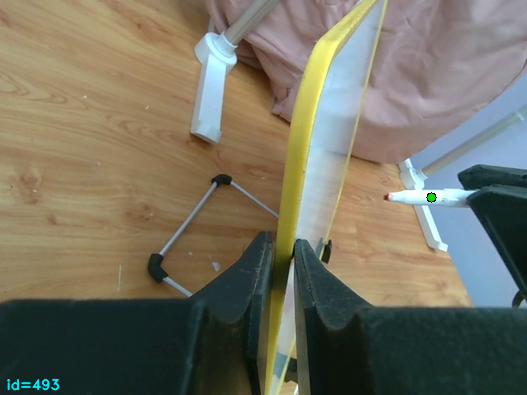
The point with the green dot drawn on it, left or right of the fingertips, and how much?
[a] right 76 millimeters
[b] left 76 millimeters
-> a
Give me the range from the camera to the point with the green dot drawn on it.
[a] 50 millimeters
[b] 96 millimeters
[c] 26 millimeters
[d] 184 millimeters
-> d
